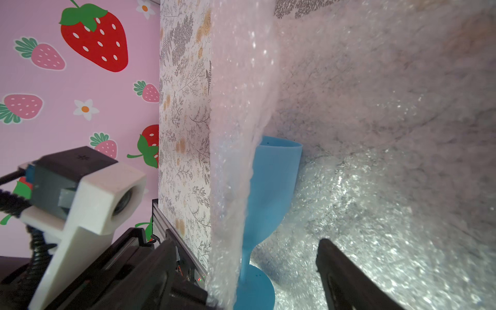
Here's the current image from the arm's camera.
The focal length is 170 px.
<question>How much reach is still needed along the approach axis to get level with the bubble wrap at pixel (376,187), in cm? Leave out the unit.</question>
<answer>5</answer>
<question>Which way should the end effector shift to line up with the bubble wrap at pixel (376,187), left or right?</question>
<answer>right</answer>
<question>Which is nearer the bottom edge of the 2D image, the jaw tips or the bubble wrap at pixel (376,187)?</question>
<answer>the jaw tips</answer>
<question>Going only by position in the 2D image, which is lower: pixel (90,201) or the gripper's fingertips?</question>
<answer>the gripper's fingertips</answer>
